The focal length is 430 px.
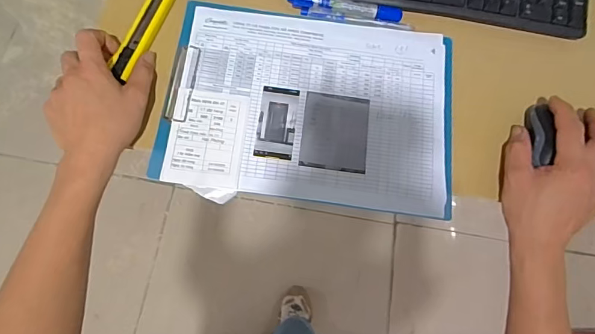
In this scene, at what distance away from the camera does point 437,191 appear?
1.505 ft

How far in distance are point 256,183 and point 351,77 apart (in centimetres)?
16.6

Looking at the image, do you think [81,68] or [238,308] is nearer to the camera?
[81,68]

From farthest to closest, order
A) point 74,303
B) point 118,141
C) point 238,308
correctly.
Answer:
point 238,308, point 118,141, point 74,303

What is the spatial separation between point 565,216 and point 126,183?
4.686ft

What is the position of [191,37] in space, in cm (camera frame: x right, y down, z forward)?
(-12.3, -15.0, 48.9)

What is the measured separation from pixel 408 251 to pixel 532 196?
1149mm

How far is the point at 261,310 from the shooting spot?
1.484 metres

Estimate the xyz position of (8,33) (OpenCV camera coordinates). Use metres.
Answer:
(-1.192, -0.552, 1.703)

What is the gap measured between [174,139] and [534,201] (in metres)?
0.372

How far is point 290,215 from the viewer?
1561 mm

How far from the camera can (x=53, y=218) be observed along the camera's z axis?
14.37 inches

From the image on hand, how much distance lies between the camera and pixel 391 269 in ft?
5.001

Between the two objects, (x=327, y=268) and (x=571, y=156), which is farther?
(x=327, y=268)

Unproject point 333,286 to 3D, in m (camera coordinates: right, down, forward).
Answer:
(0.124, 0.411, 1.483)

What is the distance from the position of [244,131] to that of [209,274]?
1139 millimetres

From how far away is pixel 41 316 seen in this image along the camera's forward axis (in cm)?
34.2

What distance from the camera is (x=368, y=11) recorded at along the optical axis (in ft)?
1.672

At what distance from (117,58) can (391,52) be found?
12.32 inches

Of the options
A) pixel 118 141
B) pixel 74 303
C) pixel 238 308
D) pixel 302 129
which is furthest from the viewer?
pixel 238 308

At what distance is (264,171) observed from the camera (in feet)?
1.483

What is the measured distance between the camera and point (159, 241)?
151.6cm

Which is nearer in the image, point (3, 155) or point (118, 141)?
point (118, 141)
